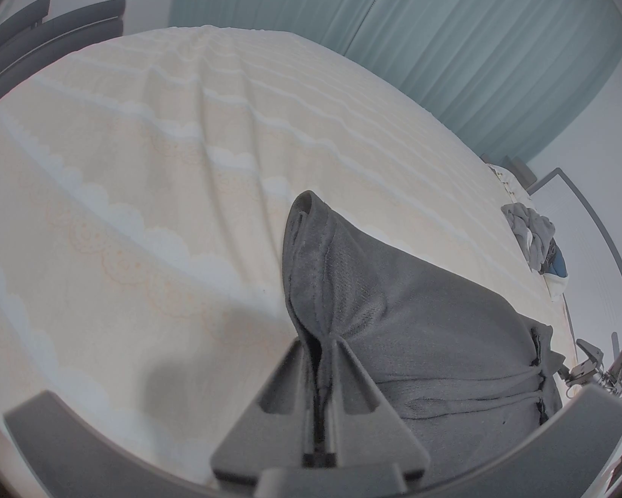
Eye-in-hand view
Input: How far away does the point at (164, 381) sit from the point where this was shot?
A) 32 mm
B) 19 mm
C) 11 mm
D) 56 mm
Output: D)
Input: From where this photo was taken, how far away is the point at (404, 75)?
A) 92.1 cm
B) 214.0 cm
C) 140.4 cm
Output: A)
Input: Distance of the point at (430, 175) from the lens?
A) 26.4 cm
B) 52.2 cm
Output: A)
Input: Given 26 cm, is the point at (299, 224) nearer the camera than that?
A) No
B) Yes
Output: B)
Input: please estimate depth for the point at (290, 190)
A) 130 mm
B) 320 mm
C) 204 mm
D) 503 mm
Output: A)
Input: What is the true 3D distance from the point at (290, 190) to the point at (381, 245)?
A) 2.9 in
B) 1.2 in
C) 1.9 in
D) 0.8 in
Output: A)
